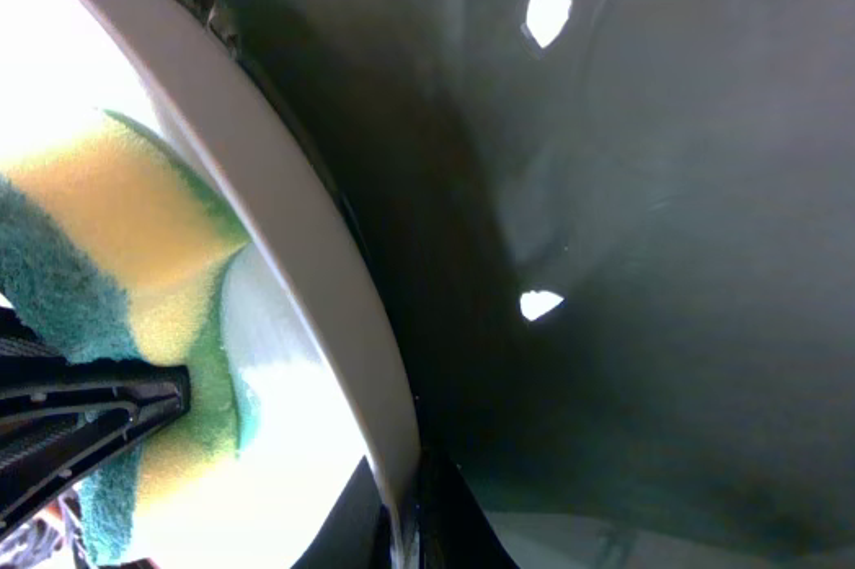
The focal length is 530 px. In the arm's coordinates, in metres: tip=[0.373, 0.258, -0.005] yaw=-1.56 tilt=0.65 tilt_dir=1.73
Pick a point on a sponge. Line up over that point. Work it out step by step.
Sponge: at (90, 225)
Where the gripper would land: (436, 435)
Offset right in the picture ~ -0.064 m
Offset up in the picture ~ 0.036 m
Picture right, in the arm's axes = (cos(yaw), sin(yaw)) = (cos(-1.56), sin(-1.56)) = (0.011, -1.000)
Picture up, in the arm's axes = (-sin(yaw), cos(yaw)) = (1.000, 0.011)
Move = offset right * picture right + offset up * picture up = -0.064 * (0.011, -1.000) + 0.036 * (1.000, 0.011) = (0.035, 0.064) m
New position = tip + move = (0.373, 0.258) + (0.035, 0.064) = (0.408, 0.322) m
Length of the move = sqrt(0.035**2 + 0.064**2) = 0.073 m
Lined up already (within 0.02 m)? 0.073 >= 0.02, so no
